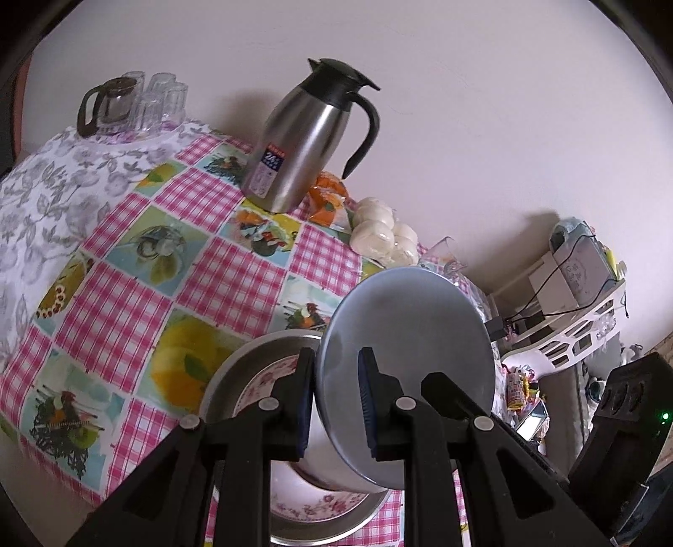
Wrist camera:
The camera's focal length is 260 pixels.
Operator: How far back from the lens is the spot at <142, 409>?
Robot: 19 centimeters
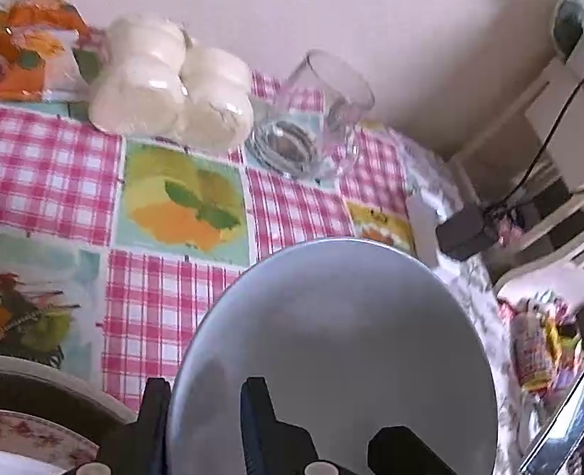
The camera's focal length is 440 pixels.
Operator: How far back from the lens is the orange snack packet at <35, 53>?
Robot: 31 centimeters
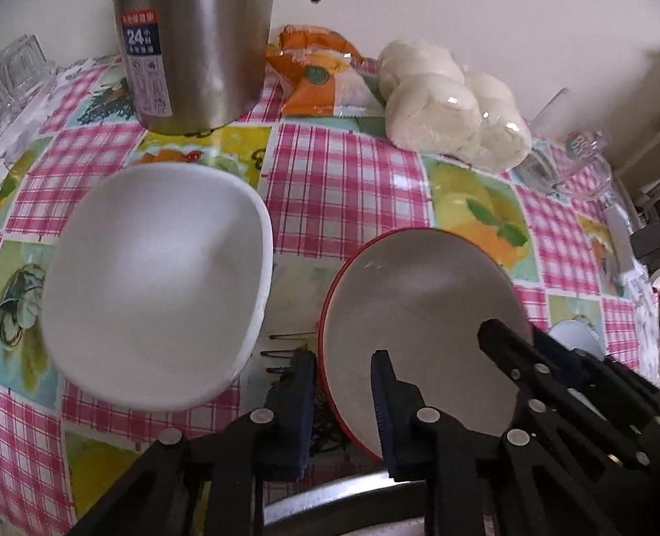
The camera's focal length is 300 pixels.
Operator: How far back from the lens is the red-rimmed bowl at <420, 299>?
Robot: 16 centimeters
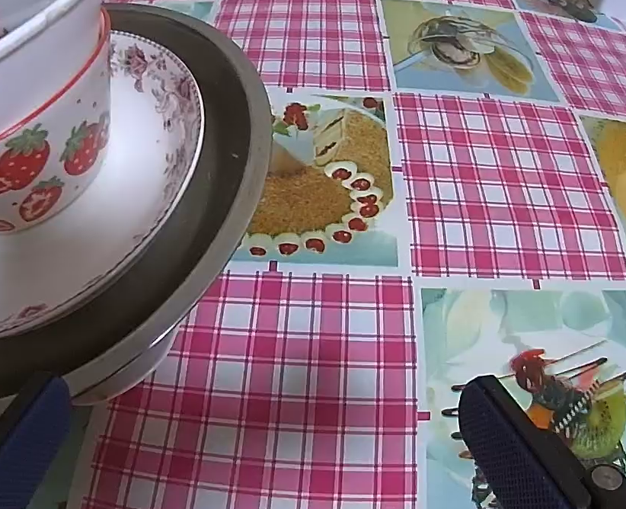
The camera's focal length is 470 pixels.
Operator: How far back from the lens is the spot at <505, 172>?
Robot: 24 centimeters
